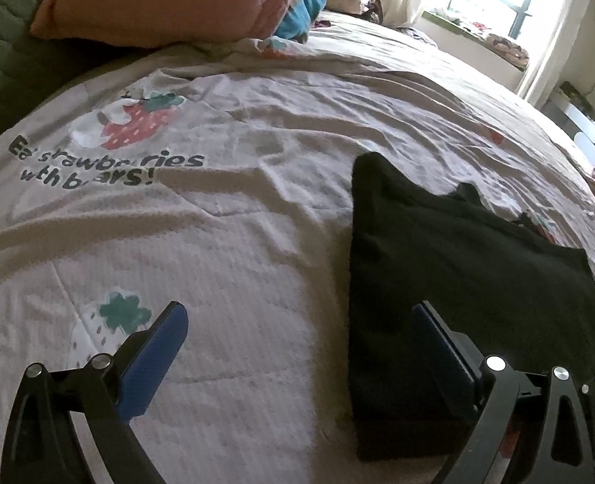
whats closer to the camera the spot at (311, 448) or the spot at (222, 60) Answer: That's the spot at (311, 448).
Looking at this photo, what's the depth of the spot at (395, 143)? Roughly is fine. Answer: The depth is 31 centimeters.
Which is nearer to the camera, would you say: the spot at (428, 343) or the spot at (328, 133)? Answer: It's the spot at (428, 343).
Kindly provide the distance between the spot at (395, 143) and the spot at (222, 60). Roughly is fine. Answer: Roughly 30 centimeters.
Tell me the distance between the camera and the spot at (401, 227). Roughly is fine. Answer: It's about 20 centimeters away.
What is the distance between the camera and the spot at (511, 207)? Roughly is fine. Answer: The spot at (511, 207) sits about 31 centimeters away.
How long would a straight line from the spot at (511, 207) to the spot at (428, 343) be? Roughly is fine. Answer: Just about 35 centimeters.
